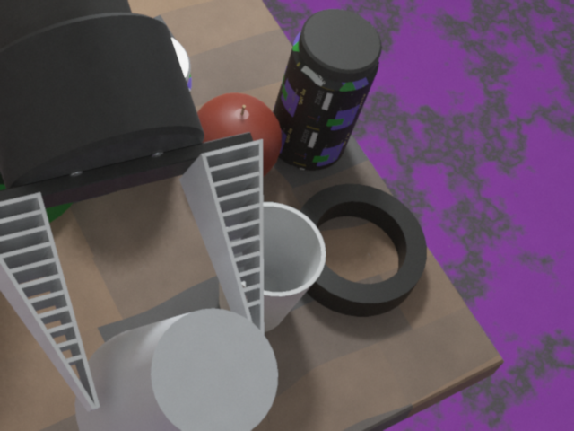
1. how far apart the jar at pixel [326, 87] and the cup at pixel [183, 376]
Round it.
47cm.
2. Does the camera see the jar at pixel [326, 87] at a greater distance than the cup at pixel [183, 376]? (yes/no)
Yes.
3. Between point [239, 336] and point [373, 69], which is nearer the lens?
Point [239, 336].
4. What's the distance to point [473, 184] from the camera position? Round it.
186cm.
